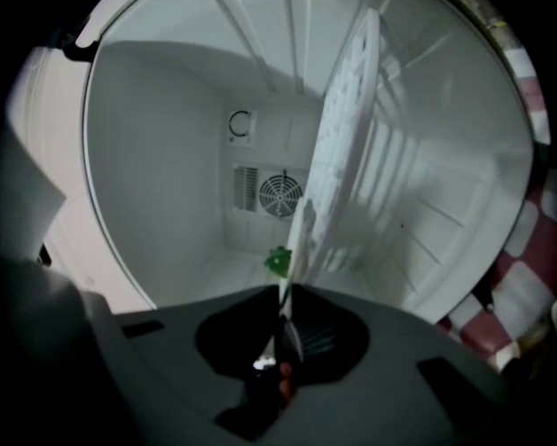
(1) From the camera, how far is pixel (278, 157)? In meters, please. Number only.
Solution: 0.22
(2) Which is farther out, pixel (238, 130) or pixel (200, 264)?
Solution: pixel (200, 264)
(3) the depth at pixel (402, 203)? In meters, please. Number only.
Solution: 0.21
(4) Depth to pixel (205, 202), please. In meters, please. Number only.
Solution: 0.23
(5) distance camera pixel (252, 122)
In meters, please. Number only.
Solution: 0.19
(6) How far away from the viewer does pixel (276, 149) sit? In meters, please. Number only.
Solution: 0.21
(7) Between pixel (200, 264) and pixel (205, 202), what's the distance? In meters, please. Number only.
Solution: 0.12
